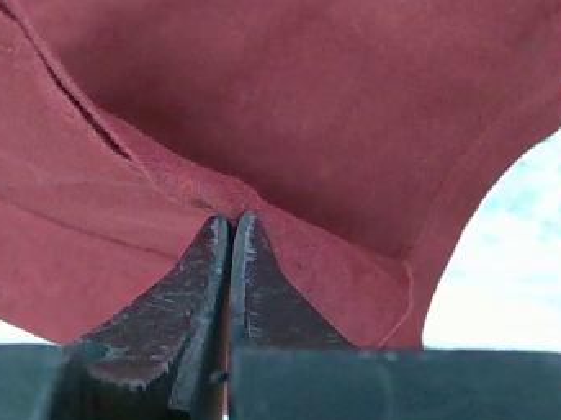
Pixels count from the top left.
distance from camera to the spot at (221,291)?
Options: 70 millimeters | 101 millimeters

101 millimeters

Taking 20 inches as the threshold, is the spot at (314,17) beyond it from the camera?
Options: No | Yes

No

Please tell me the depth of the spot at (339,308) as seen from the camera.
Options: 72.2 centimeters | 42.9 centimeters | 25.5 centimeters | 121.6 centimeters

25.5 centimeters

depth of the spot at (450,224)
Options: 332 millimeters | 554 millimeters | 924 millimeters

332 millimeters

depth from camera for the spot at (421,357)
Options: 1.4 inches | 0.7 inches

1.4 inches

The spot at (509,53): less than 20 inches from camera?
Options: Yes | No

Yes

